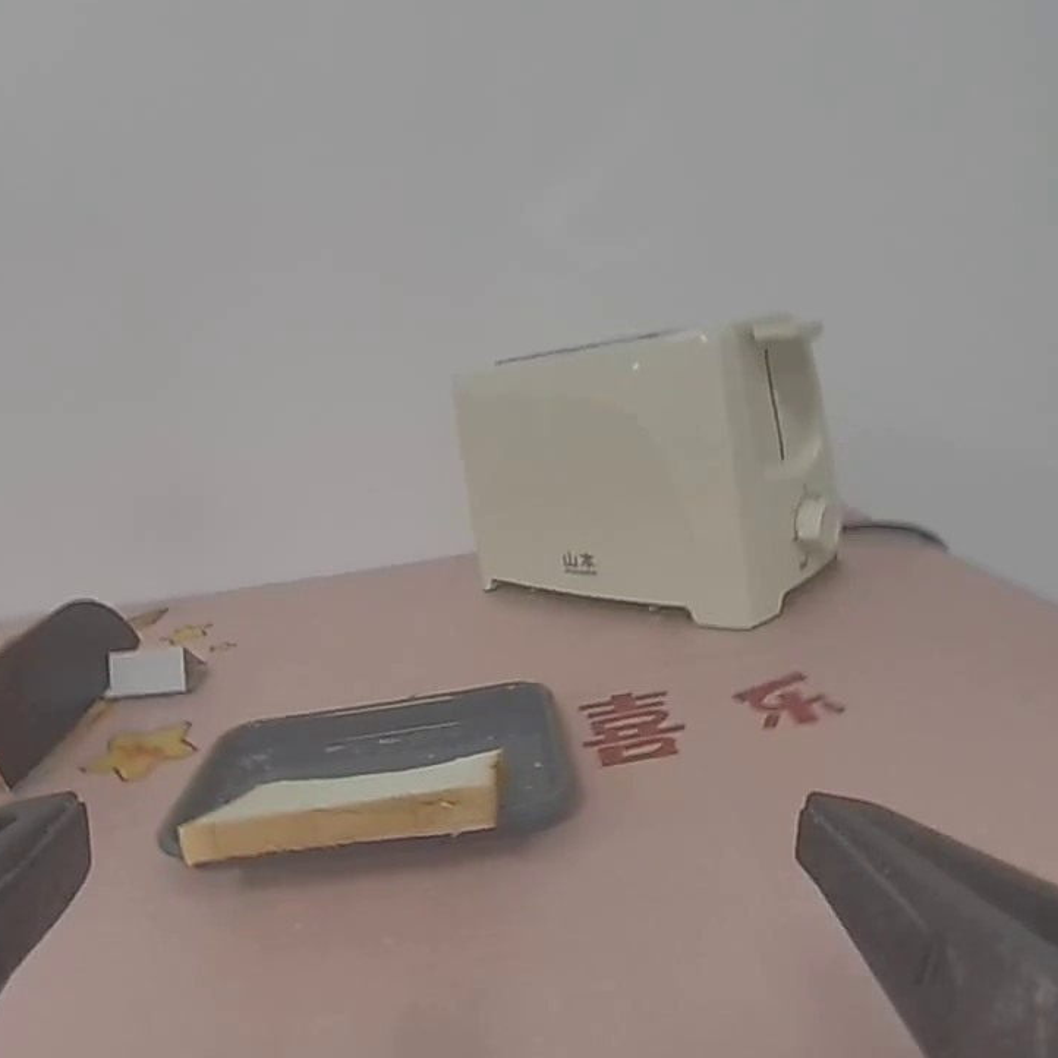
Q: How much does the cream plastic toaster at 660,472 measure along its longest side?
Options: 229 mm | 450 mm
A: 229 mm
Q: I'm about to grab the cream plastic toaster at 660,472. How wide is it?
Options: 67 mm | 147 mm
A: 147 mm
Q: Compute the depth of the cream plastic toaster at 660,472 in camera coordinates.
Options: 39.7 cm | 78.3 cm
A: 39.7 cm
